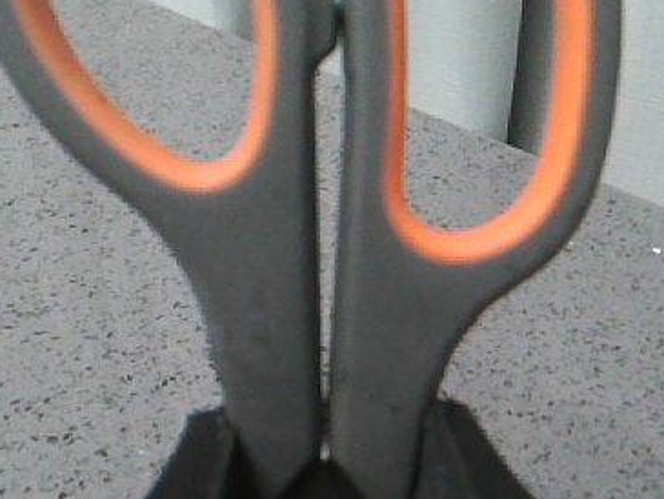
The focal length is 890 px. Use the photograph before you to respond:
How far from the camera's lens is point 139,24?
466 mm

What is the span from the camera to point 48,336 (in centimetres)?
28.8

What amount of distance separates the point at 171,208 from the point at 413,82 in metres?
0.316

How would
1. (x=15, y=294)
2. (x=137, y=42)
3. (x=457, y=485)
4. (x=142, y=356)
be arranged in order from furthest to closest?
(x=137, y=42) → (x=15, y=294) → (x=142, y=356) → (x=457, y=485)

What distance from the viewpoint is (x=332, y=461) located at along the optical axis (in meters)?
0.114

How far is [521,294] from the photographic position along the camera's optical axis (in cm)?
30.7

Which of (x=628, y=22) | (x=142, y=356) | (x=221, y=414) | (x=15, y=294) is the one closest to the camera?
(x=221, y=414)

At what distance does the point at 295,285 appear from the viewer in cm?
10.7

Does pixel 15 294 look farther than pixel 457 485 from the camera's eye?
Yes

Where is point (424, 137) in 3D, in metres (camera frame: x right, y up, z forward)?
(0.040, 0.048, 0.383)

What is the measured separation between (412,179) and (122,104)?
140 millimetres

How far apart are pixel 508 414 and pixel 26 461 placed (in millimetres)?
139

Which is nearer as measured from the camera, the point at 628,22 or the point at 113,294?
the point at 113,294

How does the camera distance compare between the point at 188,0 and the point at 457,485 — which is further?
the point at 188,0

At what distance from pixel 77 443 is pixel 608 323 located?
17.2 centimetres

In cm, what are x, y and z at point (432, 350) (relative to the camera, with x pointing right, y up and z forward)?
(1.3, -1.3, 11.2)

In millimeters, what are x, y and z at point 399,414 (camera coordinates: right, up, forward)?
(9, -21, 113)

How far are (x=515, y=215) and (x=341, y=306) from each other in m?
0.027

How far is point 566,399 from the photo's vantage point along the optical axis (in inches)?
10.67

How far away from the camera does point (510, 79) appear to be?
39.1 centimetres

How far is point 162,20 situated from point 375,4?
393mm

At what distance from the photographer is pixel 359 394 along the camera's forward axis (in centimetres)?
11.3

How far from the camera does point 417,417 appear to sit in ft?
0.371
